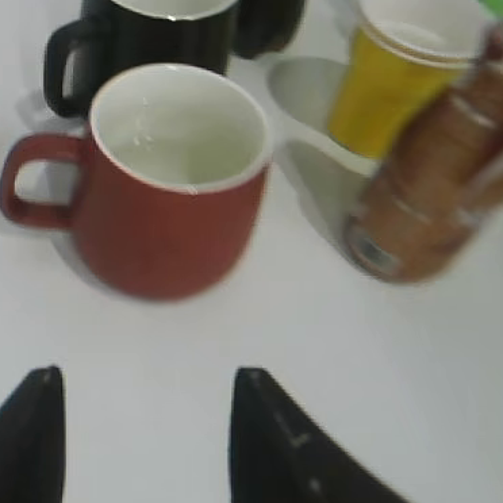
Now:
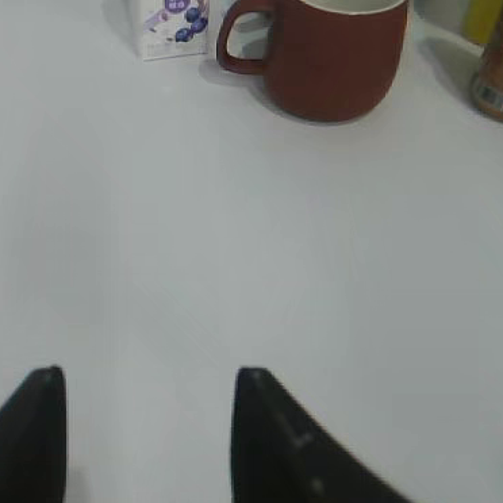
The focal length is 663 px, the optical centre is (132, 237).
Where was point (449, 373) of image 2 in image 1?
out of view
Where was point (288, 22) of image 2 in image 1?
[101, 182]
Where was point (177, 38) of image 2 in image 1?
out of view
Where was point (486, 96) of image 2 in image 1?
[368, 253]
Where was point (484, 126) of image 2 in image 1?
[367, 292]
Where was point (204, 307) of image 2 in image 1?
out of view
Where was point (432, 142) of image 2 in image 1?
[304, 327]
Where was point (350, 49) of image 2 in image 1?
[191, 231]
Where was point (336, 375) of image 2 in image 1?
out of view
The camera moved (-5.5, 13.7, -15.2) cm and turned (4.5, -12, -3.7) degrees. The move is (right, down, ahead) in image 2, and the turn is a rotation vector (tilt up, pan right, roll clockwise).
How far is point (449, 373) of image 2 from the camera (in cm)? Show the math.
Match in image 1: out of view, so can't triangulate
Depth by eye ~ 32.7 cm
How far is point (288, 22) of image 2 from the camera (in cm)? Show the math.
Match in image 1: (101, 182)
Lens distortion: small
Corrected for the turn = (101, 182) rotated by (-4.5, 12, 3.7) degrees = (243, 237)
Parallax in y = 237 - 22 = 215 px
Pixels from centre = 237 - 237 = 0 px
Depth = (focal length * move down - pixels from centre * move ahead) / parallax = (663 * 13.7 - 0 * (-15.2)) / 215 = (9083.1 - 0) / 215 = 9083.1 / 215 = 42.2 cm
